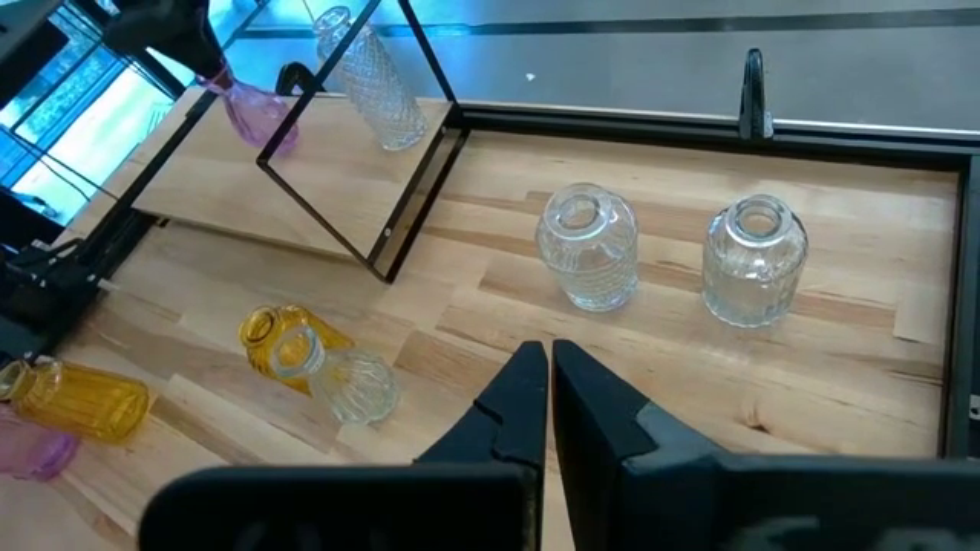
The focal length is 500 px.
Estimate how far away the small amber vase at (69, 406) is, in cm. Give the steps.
Physical span ≈ 5.8 cm
Edge pixels: (64, 430), (79, 366)
Span in pixels = √((79 − 64)² + (430 − 366)²) = 66 px
Distance = focal length × physical span ÷ span in pixels = 500 × 5.8 ÷ 66 = 43.9 cm
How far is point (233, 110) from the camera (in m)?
0.512
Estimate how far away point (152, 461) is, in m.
0.470
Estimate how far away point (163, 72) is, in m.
2.351
